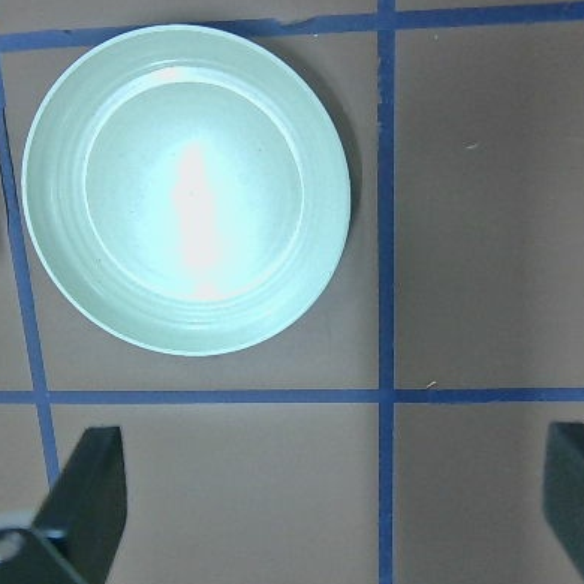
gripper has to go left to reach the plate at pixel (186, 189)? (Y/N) Y
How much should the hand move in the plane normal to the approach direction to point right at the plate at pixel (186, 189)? 0.08 m left, 0.03 m up.
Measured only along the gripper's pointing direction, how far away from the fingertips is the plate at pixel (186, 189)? 0.28 m forward.
